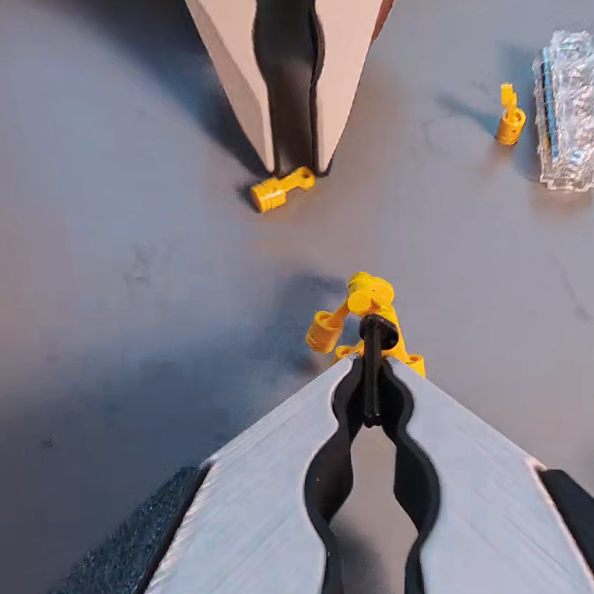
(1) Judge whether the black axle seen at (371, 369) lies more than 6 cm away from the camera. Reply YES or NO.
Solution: YES
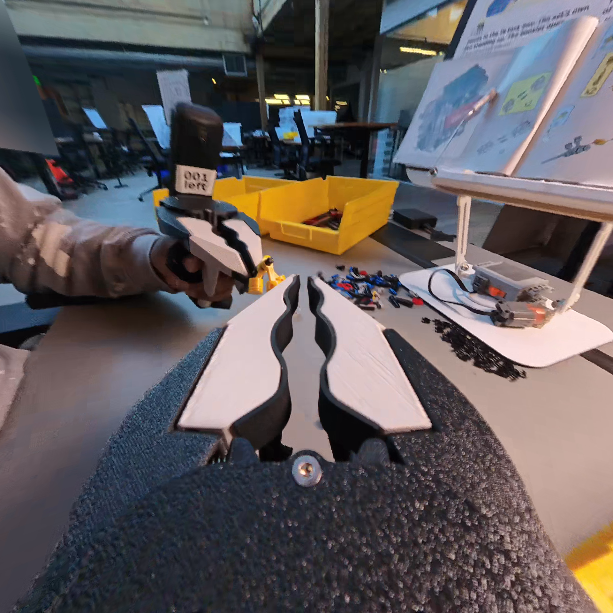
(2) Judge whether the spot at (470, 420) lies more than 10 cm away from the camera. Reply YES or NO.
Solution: NO
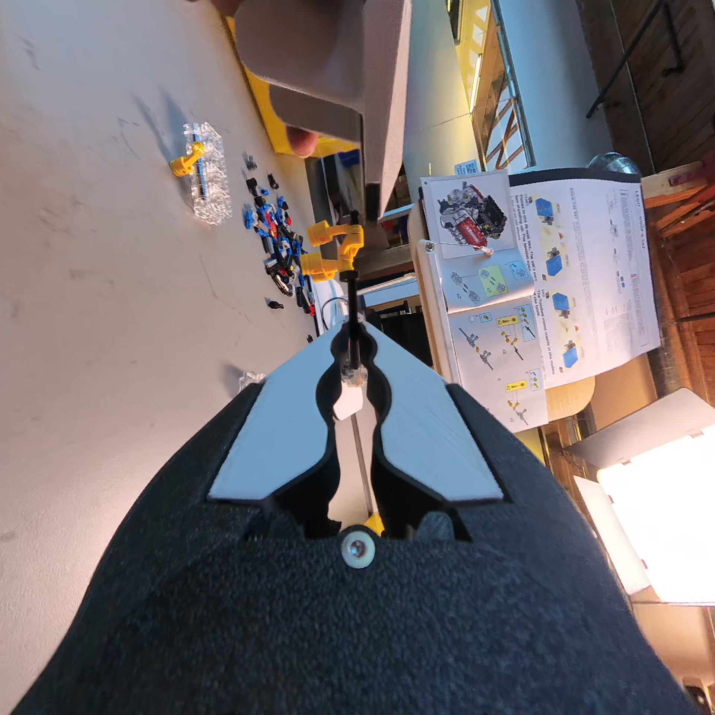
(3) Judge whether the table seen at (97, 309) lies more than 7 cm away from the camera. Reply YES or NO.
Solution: YES
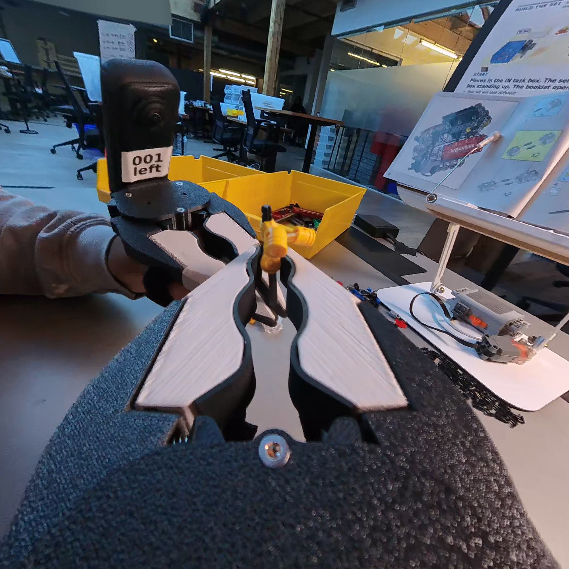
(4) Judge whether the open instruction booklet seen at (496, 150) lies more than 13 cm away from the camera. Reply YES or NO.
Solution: YES
